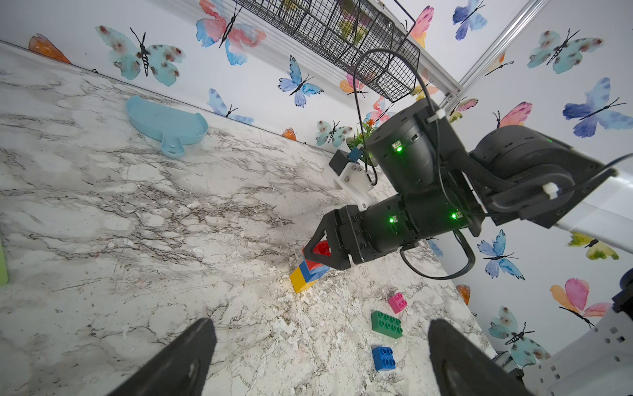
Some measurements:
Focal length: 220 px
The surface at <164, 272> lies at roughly 12.4 in from the camera.
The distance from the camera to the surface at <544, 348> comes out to 22.7 in.
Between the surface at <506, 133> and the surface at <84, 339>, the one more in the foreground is the surface at <506, 133>.
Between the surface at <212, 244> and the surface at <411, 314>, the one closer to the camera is the surface at <212, 244>.
